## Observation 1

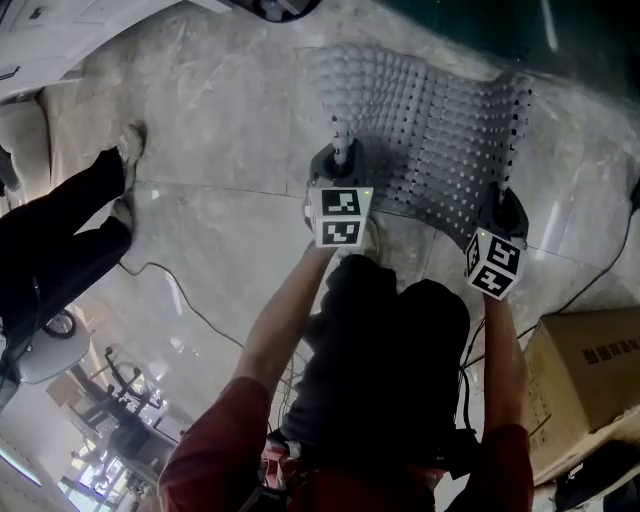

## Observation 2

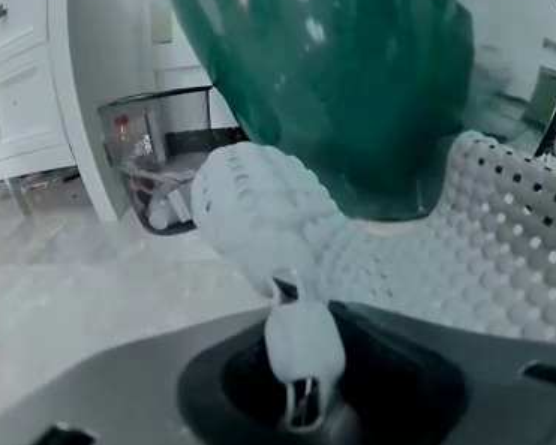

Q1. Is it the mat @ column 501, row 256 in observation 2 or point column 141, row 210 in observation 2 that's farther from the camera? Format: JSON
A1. {"result": "point column 141, row 210 in observation 2"}

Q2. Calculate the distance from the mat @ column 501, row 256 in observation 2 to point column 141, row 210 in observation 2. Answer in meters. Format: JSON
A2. {"result_m": 0.588}

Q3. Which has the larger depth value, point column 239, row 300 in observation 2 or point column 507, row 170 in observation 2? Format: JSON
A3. {"result": "point column 239, row 300 in observation 2"}

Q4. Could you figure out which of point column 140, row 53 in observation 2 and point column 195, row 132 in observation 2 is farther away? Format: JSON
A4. {"result": "point column 140, row 53 in observation 2"}

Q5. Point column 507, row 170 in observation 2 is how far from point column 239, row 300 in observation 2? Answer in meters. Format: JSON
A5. {"result_m": 0.398}

